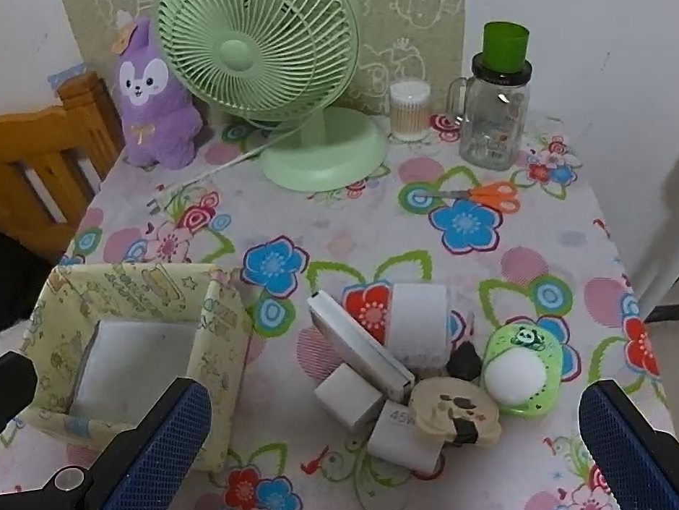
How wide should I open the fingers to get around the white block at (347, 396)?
about 51 mm

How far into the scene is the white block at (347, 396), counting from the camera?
about 355 mm

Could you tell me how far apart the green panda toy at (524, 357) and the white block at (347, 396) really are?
about 155 mm

